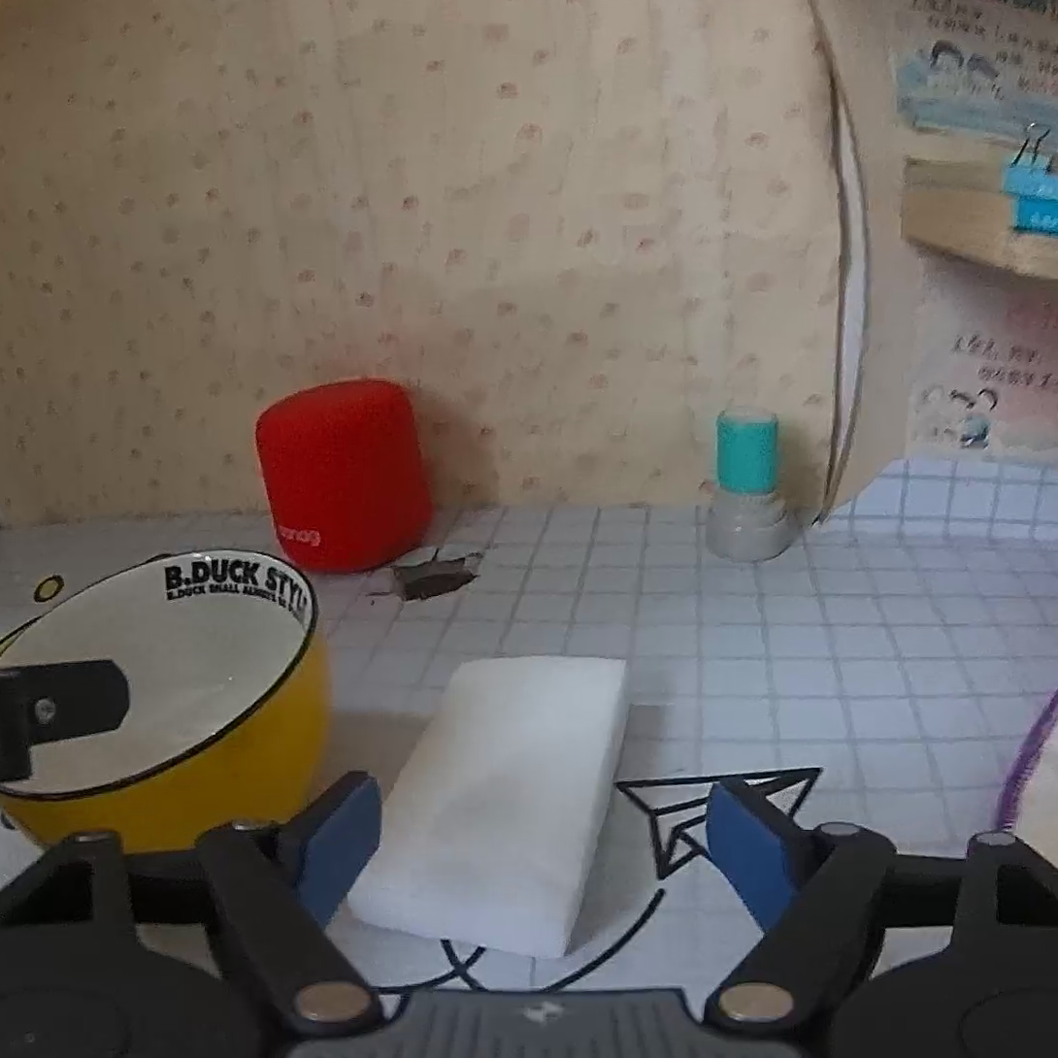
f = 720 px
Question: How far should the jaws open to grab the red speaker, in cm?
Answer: roughly 7.6 centimetres

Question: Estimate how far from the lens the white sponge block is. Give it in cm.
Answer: Looks like 19.0 centimetres.

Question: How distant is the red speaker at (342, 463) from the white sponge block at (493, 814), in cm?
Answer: They're about 18.9 centimetres apart.

